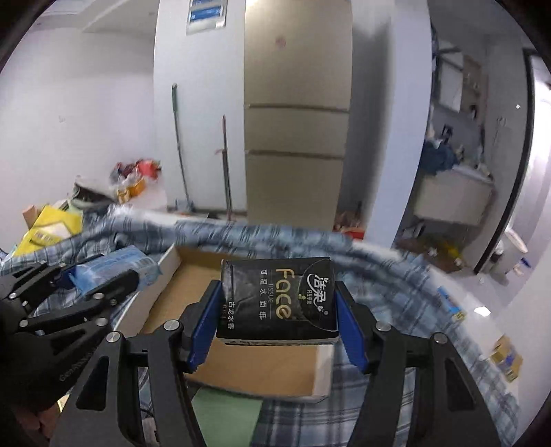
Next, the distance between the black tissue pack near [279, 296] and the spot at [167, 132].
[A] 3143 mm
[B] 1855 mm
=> [B] 1855 mm
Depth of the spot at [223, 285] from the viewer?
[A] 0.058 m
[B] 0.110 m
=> [B] 0.110 m
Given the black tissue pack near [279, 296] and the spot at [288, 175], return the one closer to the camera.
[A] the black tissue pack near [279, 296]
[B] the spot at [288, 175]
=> [A] the black tissue pack near [279, 296]
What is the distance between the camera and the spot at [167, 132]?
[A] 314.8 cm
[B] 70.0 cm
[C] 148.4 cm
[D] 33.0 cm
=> [C] 148.4 cm
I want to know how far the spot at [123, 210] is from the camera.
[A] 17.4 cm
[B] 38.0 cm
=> [B] 38.0 cm
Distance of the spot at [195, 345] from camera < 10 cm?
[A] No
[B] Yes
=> [B] Yes
